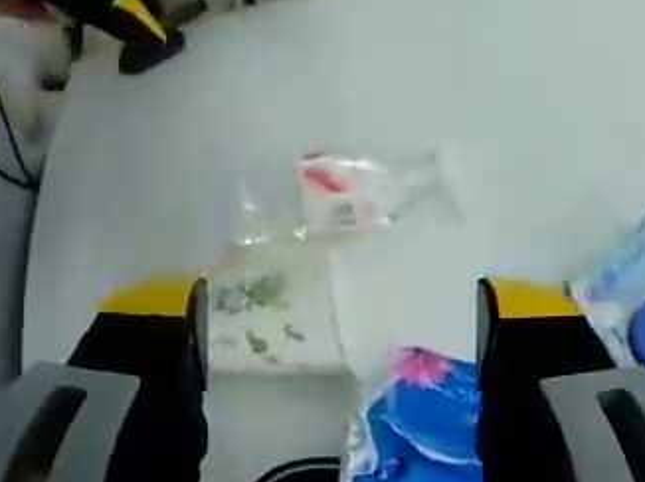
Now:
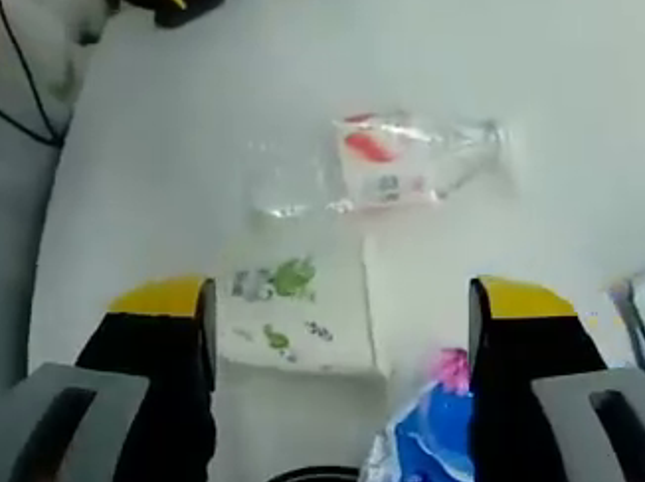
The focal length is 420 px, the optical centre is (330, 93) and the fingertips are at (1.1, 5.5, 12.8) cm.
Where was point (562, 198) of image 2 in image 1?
[502, 214]
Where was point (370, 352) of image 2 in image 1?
[339, 351]
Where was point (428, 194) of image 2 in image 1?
[380, 218]
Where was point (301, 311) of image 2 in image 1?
[277, 319]
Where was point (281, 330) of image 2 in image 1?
[261, 336]
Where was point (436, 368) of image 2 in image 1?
[397, 365]
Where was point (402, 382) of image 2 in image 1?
[369, 376]
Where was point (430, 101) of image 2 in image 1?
[379, 137]
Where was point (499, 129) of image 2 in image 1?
[439, 158]
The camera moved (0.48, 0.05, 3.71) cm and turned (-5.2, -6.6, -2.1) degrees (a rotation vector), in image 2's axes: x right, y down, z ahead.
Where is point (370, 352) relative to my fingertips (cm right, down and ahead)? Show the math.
Same point in image 1: (339, 351)
Lens distortion: significant, but it mostly cancels in the depth
Corrected for the turn = (339, 351) rotated by (5.2, 6.6, 2.1) degrees = (378, 304)
Parallax in y = 304 − 352 = -48 px
Pixels from centre = 304 − 93 = 211 px
Depth = (focal length × move down − pixels from centre × move ahead) ÷ parallax = (420 × 0.05 − 211 × 3.71) ÷ (-48) = (21 − 782.81) ÷ (-48) = -761.81 ÷ (-48) = 15.9 cm
Right of the camera ≈ 1.8 cm
Down from the camera ≈ 11.4 cm
From the fingertips = (right, down, depth) − fingertips = (1.8, 11.4, 15.9) − (1.1, 5.5, 12.8) = (0.7, 5.9, 3.1) cm
Is that point where the fingertips would close? no
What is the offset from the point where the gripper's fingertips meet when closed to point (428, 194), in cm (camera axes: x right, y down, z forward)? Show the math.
Same point in image 1: (380, 218)
Lens distortion: too large to triangulate
Depth ≈ 24.5 cm
Right of the camera ≈ 5.9 cm
Down from the camera ≈ 6.1 cm
From the fingertips = (right, down, depth) − fingertips = (5.9, 6.1, 24.5) − (1.1, 5.5, 12.8) = (4.8, 0.6, 11.7) cm
Is that point where the fingertips would close? no
